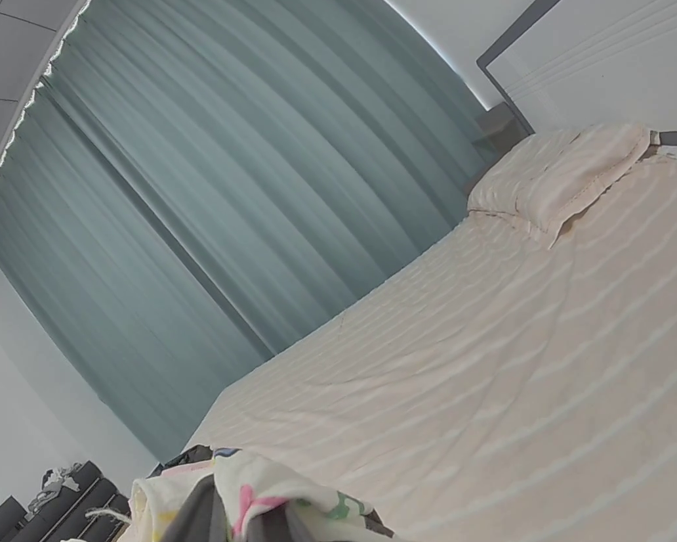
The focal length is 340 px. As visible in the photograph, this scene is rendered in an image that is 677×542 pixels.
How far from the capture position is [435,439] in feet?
1.732

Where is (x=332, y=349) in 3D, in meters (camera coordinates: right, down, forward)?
(-0.014, 0.285, 1.256)

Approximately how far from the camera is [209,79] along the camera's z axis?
5.337ft

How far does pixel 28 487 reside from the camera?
1.501 m

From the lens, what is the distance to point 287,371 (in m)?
1.366

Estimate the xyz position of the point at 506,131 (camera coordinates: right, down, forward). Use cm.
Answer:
(76.3, -60.1, 145.9)

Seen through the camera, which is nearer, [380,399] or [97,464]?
[380,399]

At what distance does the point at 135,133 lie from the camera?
170.5cm

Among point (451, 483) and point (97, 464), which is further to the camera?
point (97, 464)

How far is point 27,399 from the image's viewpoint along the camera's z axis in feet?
5.752

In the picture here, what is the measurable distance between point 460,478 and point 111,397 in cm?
277.7

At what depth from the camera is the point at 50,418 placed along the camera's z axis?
70.13 inches

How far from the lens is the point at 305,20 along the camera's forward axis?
1550 mm

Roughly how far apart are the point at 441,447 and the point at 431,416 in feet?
0.297

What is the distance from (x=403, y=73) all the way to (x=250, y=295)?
1.432m

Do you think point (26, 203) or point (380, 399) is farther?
point (26, 203)

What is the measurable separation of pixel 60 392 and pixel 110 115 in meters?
2.128

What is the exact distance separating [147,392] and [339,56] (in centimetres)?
254.8

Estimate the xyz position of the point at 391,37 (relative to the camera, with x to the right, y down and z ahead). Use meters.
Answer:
(0.326, -1.143, 1.571)

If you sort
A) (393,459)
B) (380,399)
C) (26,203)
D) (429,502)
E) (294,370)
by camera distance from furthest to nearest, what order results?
(26,203) > (294,370) > (380,399) > (393,459) > (429,502)

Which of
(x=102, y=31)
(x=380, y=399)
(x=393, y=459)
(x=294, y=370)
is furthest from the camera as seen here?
(x=102, y=31)

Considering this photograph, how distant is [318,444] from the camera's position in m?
0.736

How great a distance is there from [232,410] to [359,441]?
0.875 m
